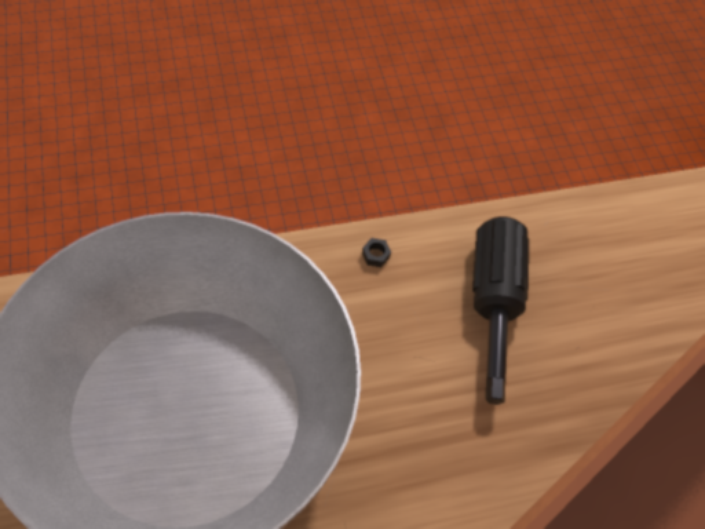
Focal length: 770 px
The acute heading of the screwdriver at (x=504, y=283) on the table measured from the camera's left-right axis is 82 degrees.
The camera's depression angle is 60 degrees.
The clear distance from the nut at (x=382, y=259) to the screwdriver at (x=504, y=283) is 1.6 inches.
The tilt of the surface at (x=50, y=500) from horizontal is 60 degrees.
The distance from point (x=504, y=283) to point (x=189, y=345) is 5.9 inches.
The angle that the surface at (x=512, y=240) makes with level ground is 6 degrees.
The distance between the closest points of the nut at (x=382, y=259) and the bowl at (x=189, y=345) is 2.2 inches.
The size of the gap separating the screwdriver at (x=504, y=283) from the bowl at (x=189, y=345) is 2.7 inches.
